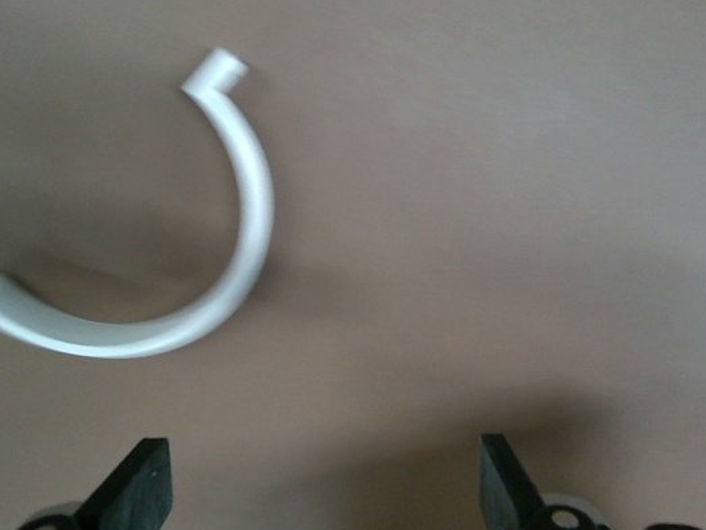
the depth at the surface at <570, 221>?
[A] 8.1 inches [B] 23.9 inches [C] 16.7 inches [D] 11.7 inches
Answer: [D] 11.7 inches
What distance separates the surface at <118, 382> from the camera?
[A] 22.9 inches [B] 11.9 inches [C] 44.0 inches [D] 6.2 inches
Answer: [B] 11.9 inches
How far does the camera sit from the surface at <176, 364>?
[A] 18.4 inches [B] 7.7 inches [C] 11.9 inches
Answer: [C] 11.9 inches
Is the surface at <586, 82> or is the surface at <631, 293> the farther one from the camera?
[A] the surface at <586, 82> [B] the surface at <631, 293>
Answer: [B] the surface at <631, 293>
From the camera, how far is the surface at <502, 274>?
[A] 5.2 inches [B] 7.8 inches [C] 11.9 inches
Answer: [C] 11.9 inches
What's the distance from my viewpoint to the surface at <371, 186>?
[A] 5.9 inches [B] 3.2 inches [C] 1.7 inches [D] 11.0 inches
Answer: [D] 11.0 inches
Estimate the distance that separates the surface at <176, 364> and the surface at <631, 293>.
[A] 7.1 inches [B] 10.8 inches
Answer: [B] 10.8 inches
